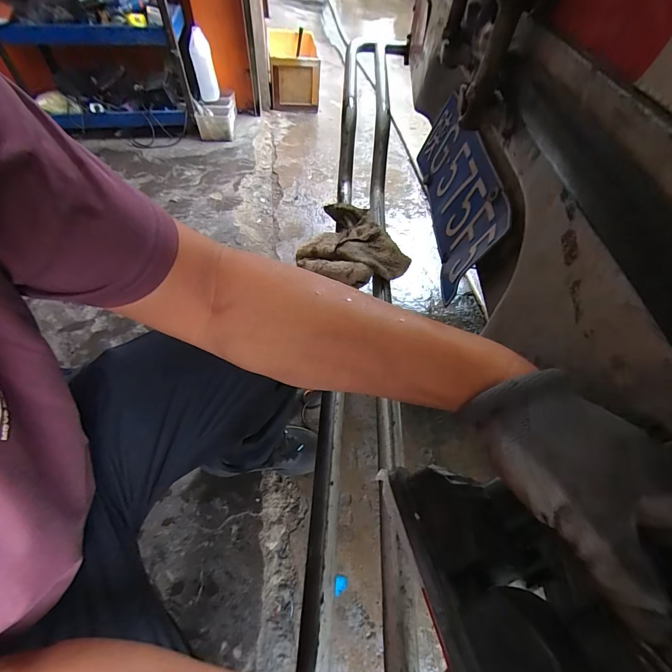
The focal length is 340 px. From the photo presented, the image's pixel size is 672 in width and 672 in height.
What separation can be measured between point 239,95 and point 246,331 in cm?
220.8

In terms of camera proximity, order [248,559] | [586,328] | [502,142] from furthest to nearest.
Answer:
[248,559] > [502,142] > [586,328]

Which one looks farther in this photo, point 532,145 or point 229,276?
point 532,145

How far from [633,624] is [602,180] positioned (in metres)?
0.235

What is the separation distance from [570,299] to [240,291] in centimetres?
23.4

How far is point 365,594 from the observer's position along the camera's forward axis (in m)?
0.668

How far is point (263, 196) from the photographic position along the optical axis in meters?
1.448

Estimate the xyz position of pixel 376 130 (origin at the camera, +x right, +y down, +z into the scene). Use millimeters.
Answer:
(91, -457, 756)

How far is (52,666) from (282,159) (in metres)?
1.896

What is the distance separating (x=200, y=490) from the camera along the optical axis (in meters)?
0.736

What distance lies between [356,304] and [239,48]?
220.1 centimetres

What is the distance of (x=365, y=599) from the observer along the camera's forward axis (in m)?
0.663

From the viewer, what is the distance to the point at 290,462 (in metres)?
0.737

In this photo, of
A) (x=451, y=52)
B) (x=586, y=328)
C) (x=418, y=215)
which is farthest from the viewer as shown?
(x=418, y=215)

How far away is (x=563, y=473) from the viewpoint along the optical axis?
162mm

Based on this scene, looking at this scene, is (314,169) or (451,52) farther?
(314,169)

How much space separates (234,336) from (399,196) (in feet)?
4.713

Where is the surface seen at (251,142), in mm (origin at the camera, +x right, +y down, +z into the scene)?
(-436, -997, 1757)

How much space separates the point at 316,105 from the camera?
6.692ft

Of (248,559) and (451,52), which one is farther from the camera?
(248,559)

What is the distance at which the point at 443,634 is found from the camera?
0.578 feet

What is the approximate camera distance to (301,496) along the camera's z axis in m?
0.768

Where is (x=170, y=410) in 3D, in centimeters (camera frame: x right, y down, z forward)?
(-17.9, 8.1, 36.8)
